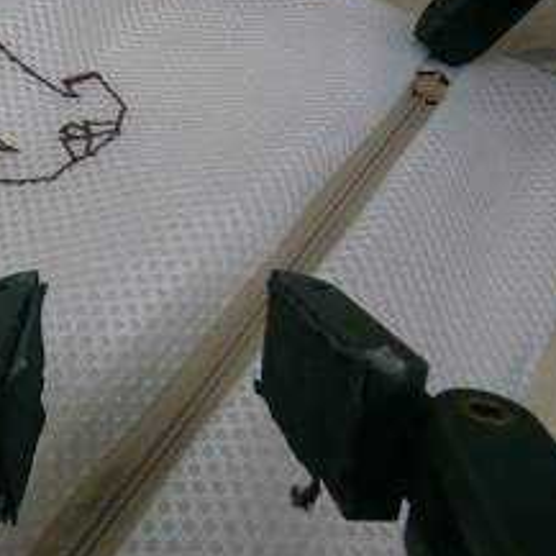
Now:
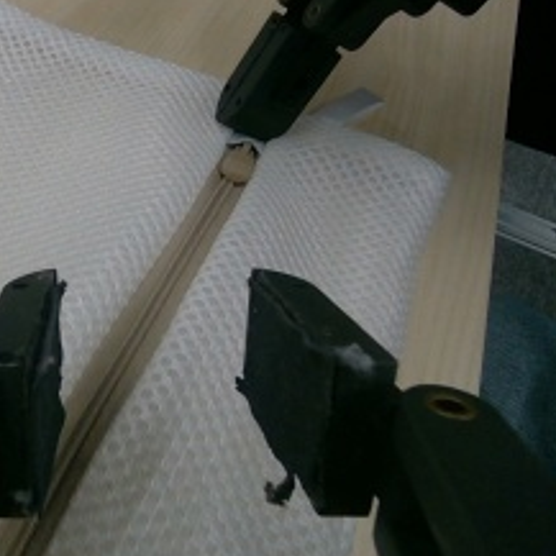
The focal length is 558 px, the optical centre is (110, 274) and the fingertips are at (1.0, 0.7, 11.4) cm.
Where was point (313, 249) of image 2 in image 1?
[496, 174]
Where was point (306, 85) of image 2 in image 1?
[519, 3]
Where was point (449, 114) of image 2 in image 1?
out of view
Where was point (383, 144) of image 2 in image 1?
out of view
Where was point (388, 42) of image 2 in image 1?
out of view
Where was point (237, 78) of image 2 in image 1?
out of view
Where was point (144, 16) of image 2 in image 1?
out of view
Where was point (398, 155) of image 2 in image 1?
out of view
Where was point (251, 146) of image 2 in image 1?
[441, 76]
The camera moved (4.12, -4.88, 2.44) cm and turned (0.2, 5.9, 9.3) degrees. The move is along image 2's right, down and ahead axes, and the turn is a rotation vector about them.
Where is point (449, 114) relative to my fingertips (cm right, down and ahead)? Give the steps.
In image 1: out of view, so can't triangulate
Depth by eye ≈ 24.1 cm
Right of the camera ≈ 14.8 cm
Down from the camera ≈ -7.0 cm
From the fingertips = (right, down, depth) − fingertips = (14.8, -7.0, 24.1) − (1.0, 0.7, 11.4) = (13.8, -7.7, 12.7) cm
Would closing now pinch that exact spot? no
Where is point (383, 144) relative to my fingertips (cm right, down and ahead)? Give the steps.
In image 1: out of view, so can't triangulate
Depth by eye ≈ 20.2 cm
Right of the camera = (x − centre x) × depth / focal length = (383 − 110) × 20.2 / 558 = 9.9 cm
Down from the camera = (y − centre y) × depth / focal length = (144 − 274) × 20.2 / 558 = -4.7 cm
From the fingertips = (right, down, depth) − fingertips = (9.9, -4.7, 20.2) − (1.0, 0.7, 11.4) = (8.9, -5.4, 8.8) cm
Would closing now pinch that exact spot? no
